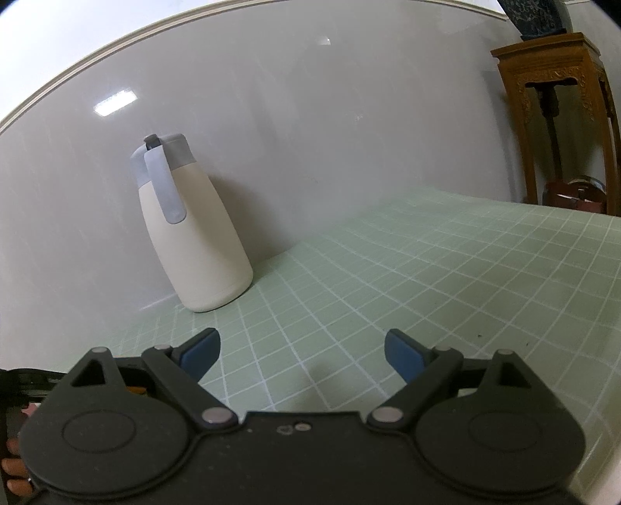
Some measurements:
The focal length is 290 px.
| the surface at (225,156) camera range | 474 mm. |
| depth margin the surface at (391,311) over the surface at (89,367) | 188 mm. |
| camera-to-surface at (364,242) distance | 442 mm. |
| the surface at (353,123) → the surface at (364,242) length | 262 mm. |
| farther from camera (the surface at (169,81) vs the surface at (353,123)) | The surface at (353,123). |
